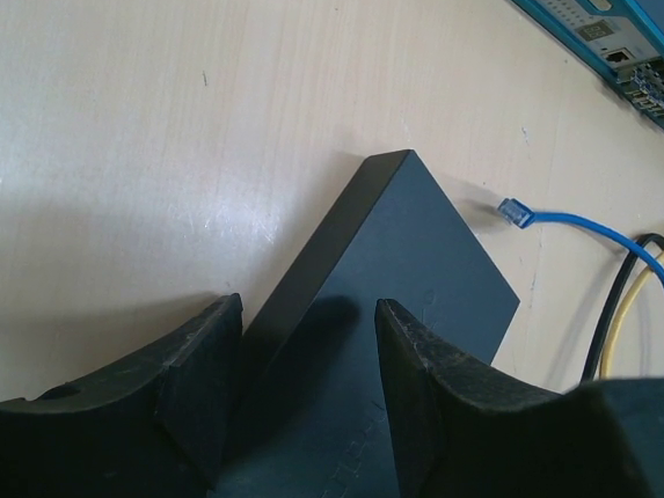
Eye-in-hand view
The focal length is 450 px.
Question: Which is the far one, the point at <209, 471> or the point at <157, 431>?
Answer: the point at <209, 471>

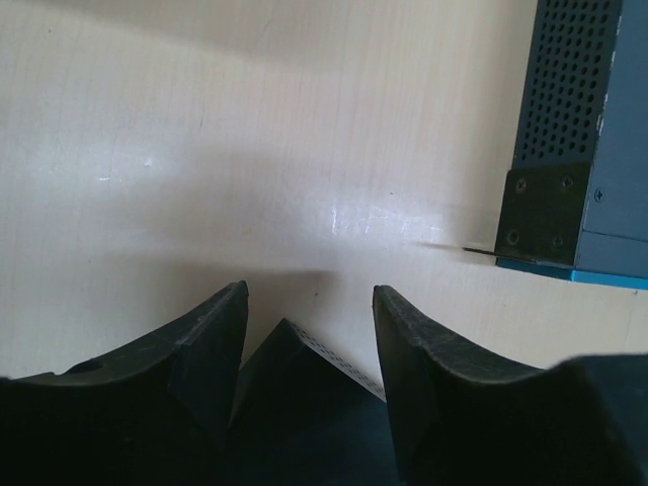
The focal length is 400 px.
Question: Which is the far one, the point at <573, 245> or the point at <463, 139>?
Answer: the point at <463, 139>

